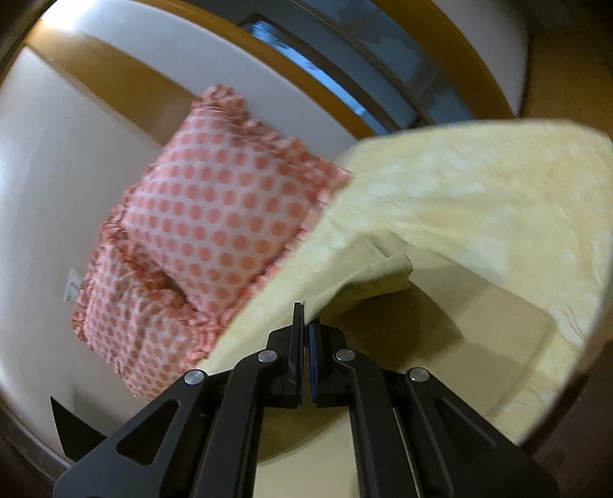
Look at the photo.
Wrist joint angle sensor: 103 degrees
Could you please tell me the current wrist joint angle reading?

103 degrees

Depth estimate for the yellow patterned bedsheet at column 498, row 199, please. [mm] Roughly is fine.

about 124 mm

farther from camera: the spot at column 415, row 292 or the spot at column 390, row 140?

the spot at column 390, row 140

Given the spot at column 434, row 325 and the spot at column 184, row 313, return the one farther from the camera.

the spot at column 184, row 313

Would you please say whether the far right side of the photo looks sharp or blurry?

It looks blurry.

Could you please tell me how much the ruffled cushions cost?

I'm sorry, but I can't tell their price from a photo.

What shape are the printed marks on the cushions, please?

Round dots

